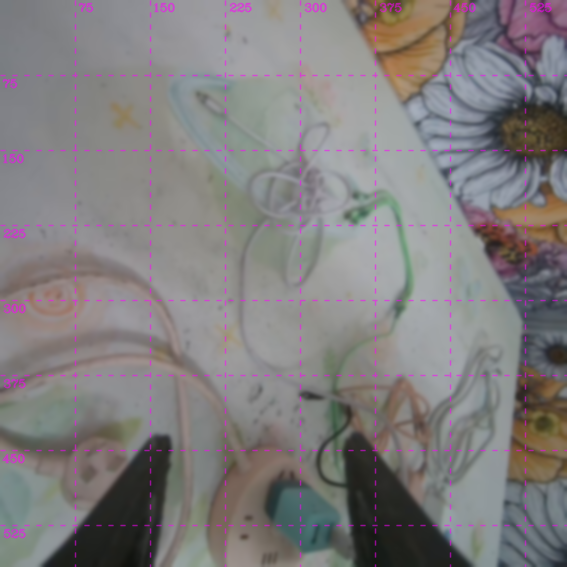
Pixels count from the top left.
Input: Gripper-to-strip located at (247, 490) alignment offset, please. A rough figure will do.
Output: 1 centimetre left / 17 centimetres down
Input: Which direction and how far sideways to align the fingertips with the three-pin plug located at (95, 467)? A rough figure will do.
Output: 10 centimetres left
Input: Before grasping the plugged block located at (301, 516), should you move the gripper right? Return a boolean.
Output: True
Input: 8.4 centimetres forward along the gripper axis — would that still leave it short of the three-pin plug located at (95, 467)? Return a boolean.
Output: False
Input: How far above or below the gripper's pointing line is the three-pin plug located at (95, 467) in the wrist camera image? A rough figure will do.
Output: 10 centimetres down
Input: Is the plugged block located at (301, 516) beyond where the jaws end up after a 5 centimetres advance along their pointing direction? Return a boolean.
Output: True
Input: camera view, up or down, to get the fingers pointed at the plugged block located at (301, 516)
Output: Down
